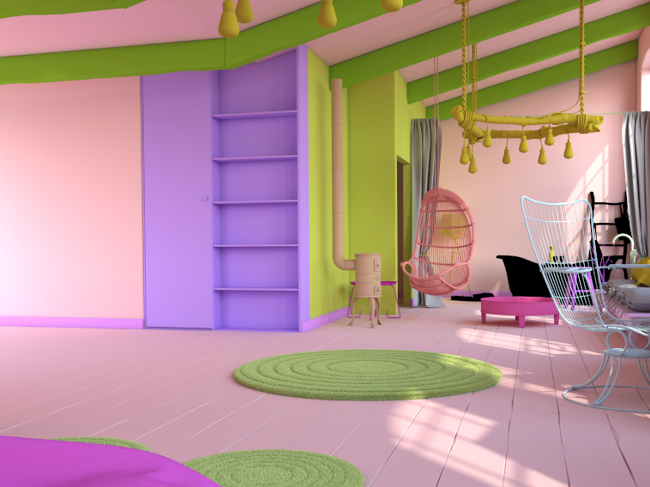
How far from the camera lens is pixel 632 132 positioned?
1046 cm

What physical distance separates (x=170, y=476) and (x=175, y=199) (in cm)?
673

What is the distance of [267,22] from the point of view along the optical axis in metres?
7.25

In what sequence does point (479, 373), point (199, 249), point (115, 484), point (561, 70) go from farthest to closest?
1. point (561, 70)
2. point (199, 249)
3. point (479, 373)
4. point (115, 484)

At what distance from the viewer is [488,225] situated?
12845 mm

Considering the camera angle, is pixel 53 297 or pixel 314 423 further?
pixel 53 297

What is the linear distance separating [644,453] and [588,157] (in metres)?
9.80

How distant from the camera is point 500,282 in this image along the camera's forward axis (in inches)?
503

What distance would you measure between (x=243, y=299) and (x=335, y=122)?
2262 mm

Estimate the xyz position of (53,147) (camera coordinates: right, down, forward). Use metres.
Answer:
(-3.13, -1.10, 8.79)

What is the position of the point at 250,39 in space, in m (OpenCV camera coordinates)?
(-0.71, -1.94, 7.30)

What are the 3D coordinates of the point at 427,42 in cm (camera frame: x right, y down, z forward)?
(119, -233, 888)

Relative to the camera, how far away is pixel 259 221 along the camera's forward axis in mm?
8379

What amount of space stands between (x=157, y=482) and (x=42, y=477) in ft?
0.93

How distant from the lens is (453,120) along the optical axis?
12997 mm

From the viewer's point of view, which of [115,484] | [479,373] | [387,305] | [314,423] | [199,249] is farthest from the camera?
[387,305]

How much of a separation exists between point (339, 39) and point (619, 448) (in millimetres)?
5903

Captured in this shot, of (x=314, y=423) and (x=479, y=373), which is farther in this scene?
(x=479, y=373)

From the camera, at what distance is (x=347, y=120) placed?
10.1 metres

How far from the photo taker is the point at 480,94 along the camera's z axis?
12.7 m

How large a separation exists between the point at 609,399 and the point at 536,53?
7.08 m

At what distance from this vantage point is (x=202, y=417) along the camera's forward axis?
13.5 feet

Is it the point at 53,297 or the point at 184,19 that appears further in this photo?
the point at 53,297
